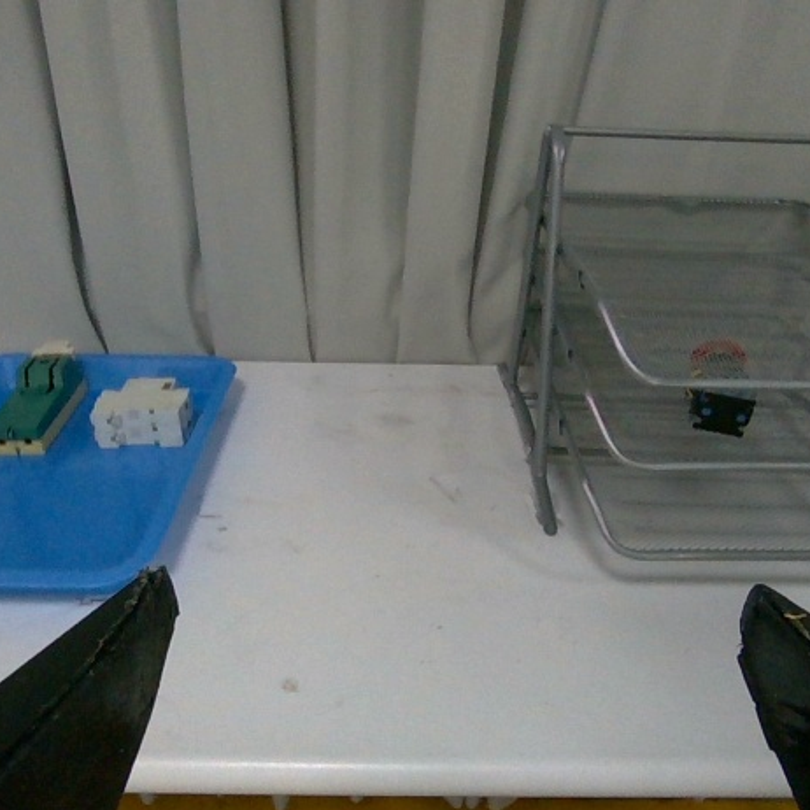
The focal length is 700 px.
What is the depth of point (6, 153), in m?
0.643
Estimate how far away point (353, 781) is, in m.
0.359
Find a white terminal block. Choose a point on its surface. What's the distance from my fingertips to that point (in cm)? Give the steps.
Where the fingertips would meet: at (444, 578), depth ≈ 10.2 cm
White terminal block: at (148, 411), depth ≈ 61.0 cm
Ahead = object depth - fingertip depth = 61.0 - 10.2 = 50.8 cm
Right of the fingertips ≈ -21.4 cm
Down from the fingertips ≈ -3.9 cm
Straight-line distance = √(ahead² + right² + down²) = √(50.8² + (-21.4)² + (-3.9)²) = 55.3 cm
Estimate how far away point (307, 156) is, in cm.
65.2
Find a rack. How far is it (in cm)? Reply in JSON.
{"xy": [763, 323], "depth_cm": 65.8}
